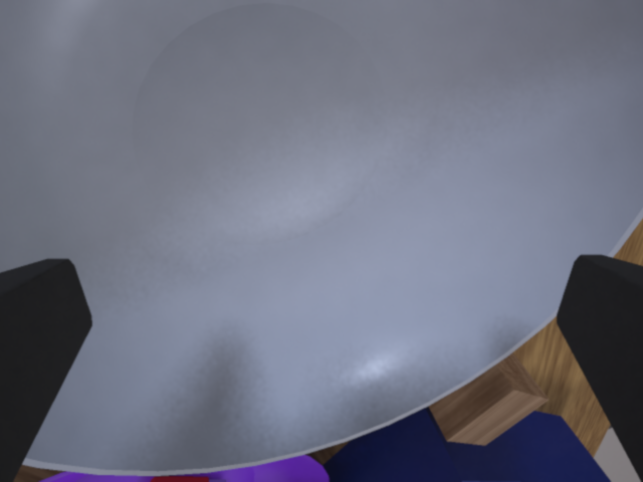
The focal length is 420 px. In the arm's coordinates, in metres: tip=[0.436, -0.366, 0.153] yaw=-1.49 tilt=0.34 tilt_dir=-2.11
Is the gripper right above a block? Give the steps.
Block: at (488, 404)
Going straight down, the gripper lands at: (261, 139)
Error right in the picture ≈ 0.091 m
Error up in the picture ≈ -0.132 m
Picture right, in the arm's axes = (cos(yaw), sin(yaw)) = (cos(-1.49), sin(-1.49)) = (0.081, -0.997)
Picture up, in the arm's axes = (-sin(yaw), cos(yaw)) = (0.997, 0.081)
Move = error right × picture right + error up × picture up = 0.091 × (0.081, -0.997) + (-0.132) × (0.997, 0.081) = (-0.124, -0.101) m
Goal = tip + move = (0.436, -0.366) + (-0.124, -0.101) = (0.312, -0.467) m
Length of the move = √((-0.124)² + (-0.101)²) = 0.160 m
Lined up (within 0.02 m)? 0.160 ≥ 0.02, so no
